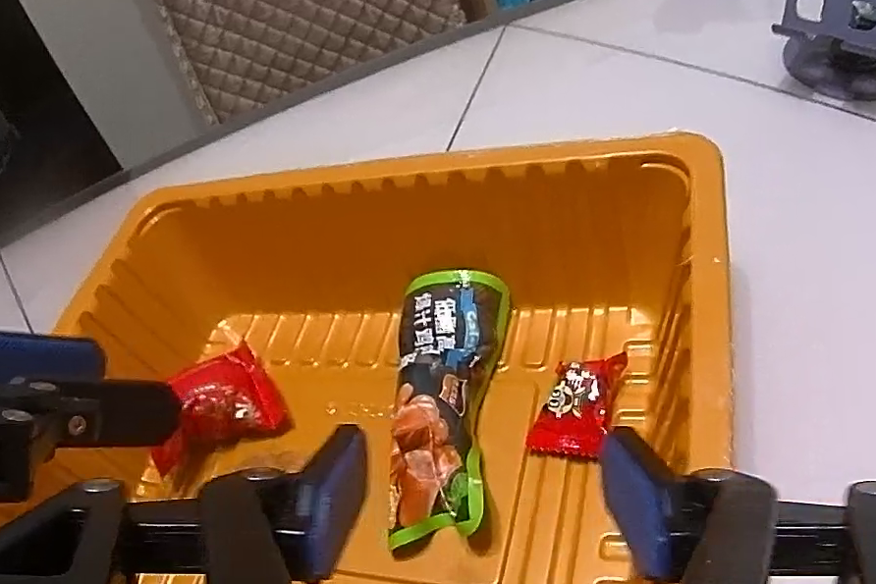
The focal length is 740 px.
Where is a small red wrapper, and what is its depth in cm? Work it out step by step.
Pixel: (571, 426)
Endpoints: (561, 455), (588, 361)
Apparent size = sqrt((588 - 561)**2 + (455 - 361)**2) = 98 px
Real size ~ 3.5 cm
Distance from the camera = focal length * real size / apparent size = 740 * 3.5 / 98 = 26.4 cm
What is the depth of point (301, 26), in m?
1.030
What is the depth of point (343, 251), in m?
0.320
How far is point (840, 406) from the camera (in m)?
0.242
